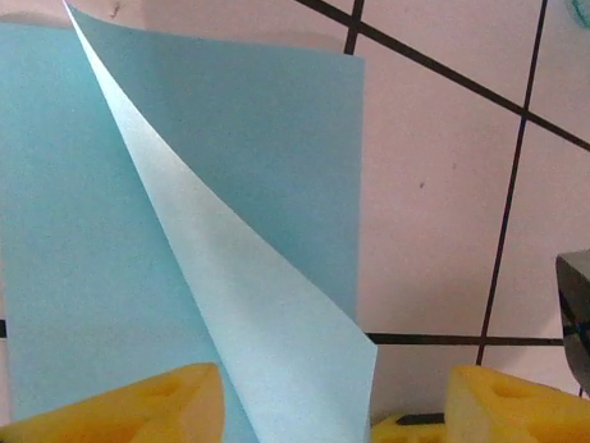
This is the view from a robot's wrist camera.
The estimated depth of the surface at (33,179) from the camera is 11.5 cm.
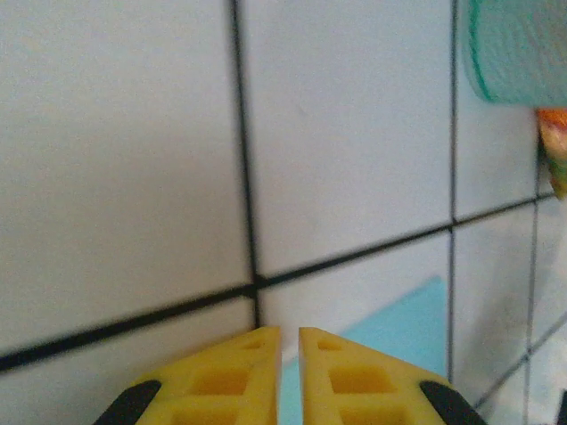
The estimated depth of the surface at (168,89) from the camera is 7.3 cm.
